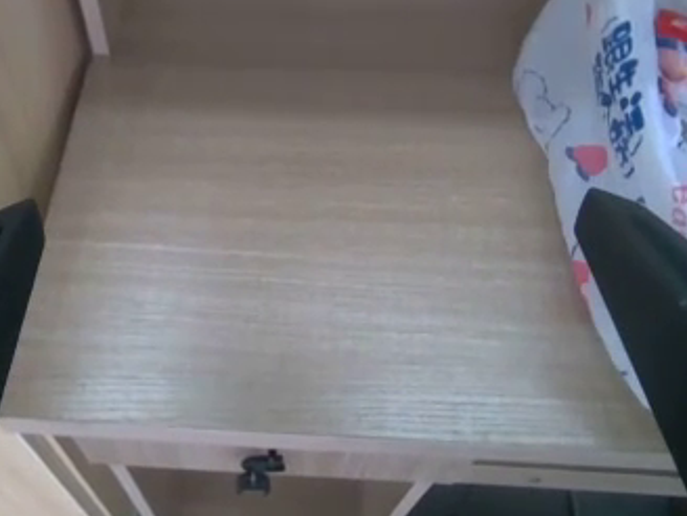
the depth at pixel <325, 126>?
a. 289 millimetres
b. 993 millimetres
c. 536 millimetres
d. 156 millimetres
c. 536 millimetres
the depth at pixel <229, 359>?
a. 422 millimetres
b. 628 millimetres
a. 422 millimetres
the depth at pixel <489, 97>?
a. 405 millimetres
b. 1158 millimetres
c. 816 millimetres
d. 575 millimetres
d. 575 millimetres
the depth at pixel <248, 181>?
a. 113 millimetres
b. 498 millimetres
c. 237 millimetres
b. 498 millimetres
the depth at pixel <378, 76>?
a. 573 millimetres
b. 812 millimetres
a. 573 millimetres
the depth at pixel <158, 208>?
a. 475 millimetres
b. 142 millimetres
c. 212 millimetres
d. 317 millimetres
a. 475 millimetres
